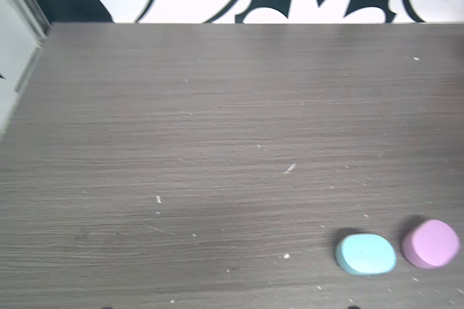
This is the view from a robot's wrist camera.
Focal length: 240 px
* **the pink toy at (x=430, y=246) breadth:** 0.06m.
